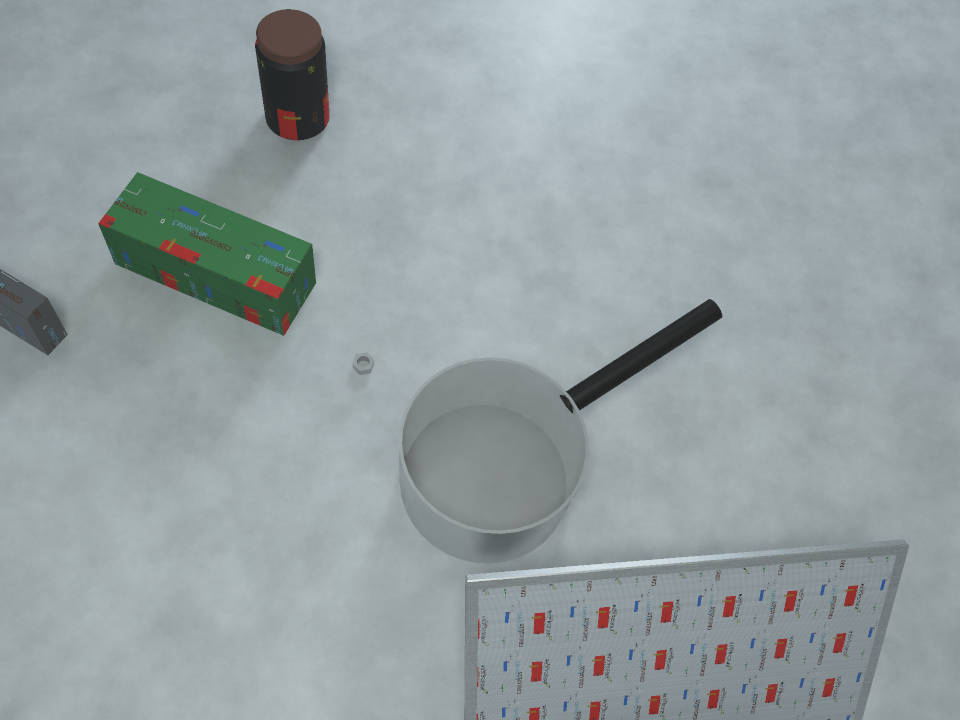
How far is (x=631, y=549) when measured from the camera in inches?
38.39

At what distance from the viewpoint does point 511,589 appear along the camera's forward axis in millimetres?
763

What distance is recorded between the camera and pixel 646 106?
1240 mm

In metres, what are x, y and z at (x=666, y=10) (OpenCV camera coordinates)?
(0.240, -0.450, 1.320)

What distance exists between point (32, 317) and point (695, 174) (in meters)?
0.73

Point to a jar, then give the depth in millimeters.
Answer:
[293, 74], 1070 millimeters

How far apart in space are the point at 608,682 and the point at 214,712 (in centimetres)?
33.6

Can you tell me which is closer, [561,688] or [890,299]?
[561,688]

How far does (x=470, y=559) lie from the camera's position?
949 millimetres

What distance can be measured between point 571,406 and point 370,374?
221 millimetres

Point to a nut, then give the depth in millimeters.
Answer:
(363, 358), 1040 millimeters

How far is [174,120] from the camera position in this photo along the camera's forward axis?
1.17m

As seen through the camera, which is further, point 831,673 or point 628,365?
point 628,365

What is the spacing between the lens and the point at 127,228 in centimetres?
100.7

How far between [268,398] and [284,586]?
0.19 meters

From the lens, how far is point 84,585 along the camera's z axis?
3.001 feet

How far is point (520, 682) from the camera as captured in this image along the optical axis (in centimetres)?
81.0

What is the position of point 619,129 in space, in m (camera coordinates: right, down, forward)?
(0.166, -0.274, 1.219)

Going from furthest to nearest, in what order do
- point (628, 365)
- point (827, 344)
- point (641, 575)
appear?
point (827, 344) > point (628, 365) > point (641, 575)
